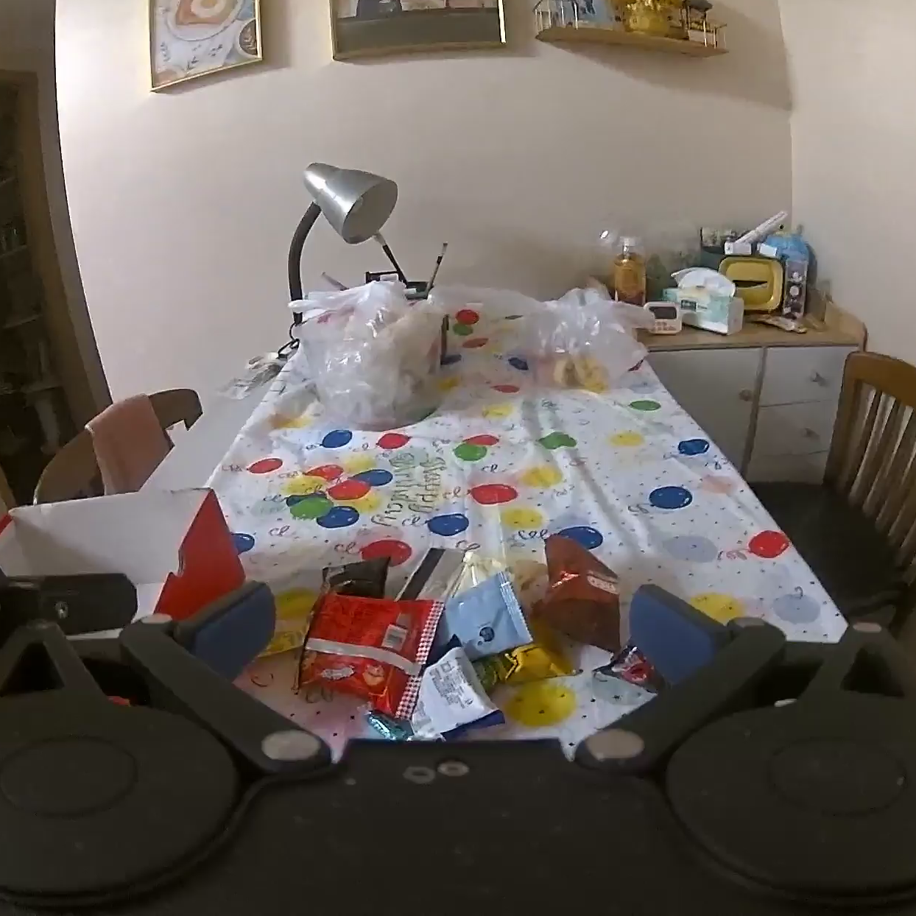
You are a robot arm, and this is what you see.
- Is the pale blue packet thinner than 4 cm across? Yes or no?
- no
- When the pale blue packet is moved to the pink towel seen at 129,439, is the motion up or down in the image?
- up
- Which way, closer to the camera or farther from it, must the pink towel seen at 129,439 be carried to arrive at the pale blue packet?
- closer
- Is the pink towel seen at 129,439 closer to the camera than the box seen at 129,525? Answer closer if so, farther if not.
- farther
